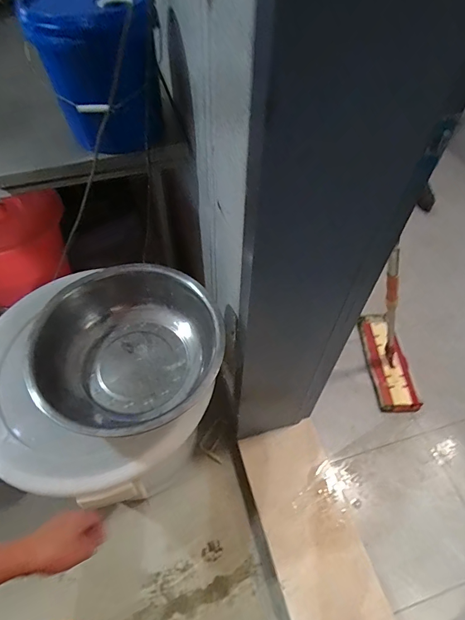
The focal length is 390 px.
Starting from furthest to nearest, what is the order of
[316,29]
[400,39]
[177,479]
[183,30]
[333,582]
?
[177,479]
[333,582]
[183,30]
[400,39]
[316,29]

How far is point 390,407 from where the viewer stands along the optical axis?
4.281 ft

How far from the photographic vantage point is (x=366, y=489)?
1.193 metres

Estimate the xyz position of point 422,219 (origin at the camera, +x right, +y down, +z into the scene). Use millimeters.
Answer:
(931, -444, 1884)

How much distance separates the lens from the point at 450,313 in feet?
5.129

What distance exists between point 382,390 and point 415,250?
2.976ft

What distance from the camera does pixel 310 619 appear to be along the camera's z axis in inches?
38.05

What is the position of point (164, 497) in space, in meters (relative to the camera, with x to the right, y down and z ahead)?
(-0.202, 0.555, 1.149)

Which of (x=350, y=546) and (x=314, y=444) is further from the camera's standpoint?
(x=314, y=444)

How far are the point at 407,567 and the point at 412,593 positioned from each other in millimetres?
57

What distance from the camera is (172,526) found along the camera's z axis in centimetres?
112.1

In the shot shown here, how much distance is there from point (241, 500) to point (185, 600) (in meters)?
0.281

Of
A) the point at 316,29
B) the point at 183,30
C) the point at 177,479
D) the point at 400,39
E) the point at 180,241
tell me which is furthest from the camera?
the point at 180,241

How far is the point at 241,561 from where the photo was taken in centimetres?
108.2

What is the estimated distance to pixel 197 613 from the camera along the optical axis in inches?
40.08

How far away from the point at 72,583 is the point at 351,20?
1313 millimetres

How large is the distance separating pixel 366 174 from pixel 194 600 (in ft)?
3.684

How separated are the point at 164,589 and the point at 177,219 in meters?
1.193

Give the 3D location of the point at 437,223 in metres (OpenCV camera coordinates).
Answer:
(0.998, -0.422, 1.872)

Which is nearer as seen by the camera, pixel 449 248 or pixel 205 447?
pixel 205 447

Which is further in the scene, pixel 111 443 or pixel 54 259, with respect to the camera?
pixel 54 259

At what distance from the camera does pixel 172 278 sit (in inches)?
33.02

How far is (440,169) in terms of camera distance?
5.866ft
